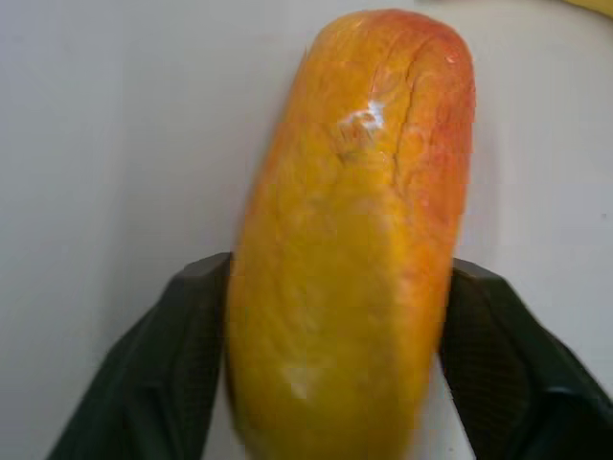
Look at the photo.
Q1. What's the distance from my viewpoint to the point at (370, 418), in centimeters?
A1. 6.4 centimeters

Q2. i need the depth for the point at (253, 283)
Report lengths in centimeters.
A2. 7.0 centimeters

Q3. What distance is there between the point at (372, 302) and the point at (352, 207), in centimeters?
A3. 1.7 centimeters

Q4. Let me know the depth of the point at (454, 315). Report lengths in centimeters.
A4. 7.7 centimeters

Q5. What is the true 3D distance from the point at (454, 315) to the point at (370, 418), in centimeters?
A5. 2.8 centimeters

Q6. how far away is the point at (267, 420) from the point at (444, 72)
Report lengths in centimeters.
A6. 7.6 centimeters

